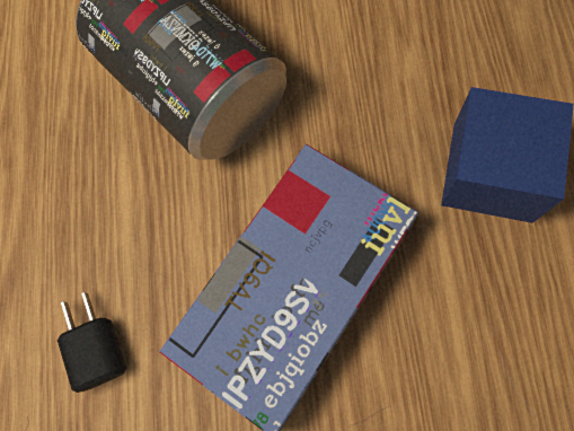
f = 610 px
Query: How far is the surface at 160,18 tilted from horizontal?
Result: 0 degrees.
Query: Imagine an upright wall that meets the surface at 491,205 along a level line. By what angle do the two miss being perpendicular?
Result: 90 degrees.
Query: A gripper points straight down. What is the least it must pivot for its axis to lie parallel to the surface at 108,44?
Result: 40 degrees.
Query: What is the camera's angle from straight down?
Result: 15 degrees.
